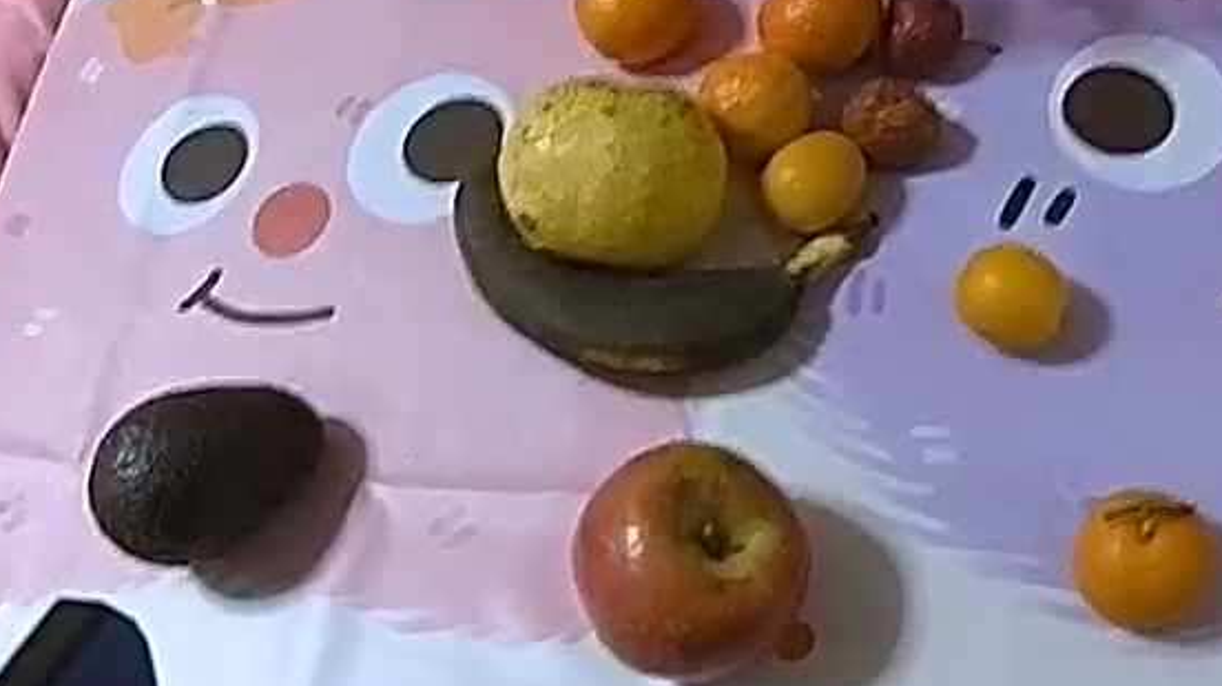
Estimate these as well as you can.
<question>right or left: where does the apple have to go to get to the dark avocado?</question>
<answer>left</answer>
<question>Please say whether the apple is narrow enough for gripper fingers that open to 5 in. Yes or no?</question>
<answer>yes</answer>
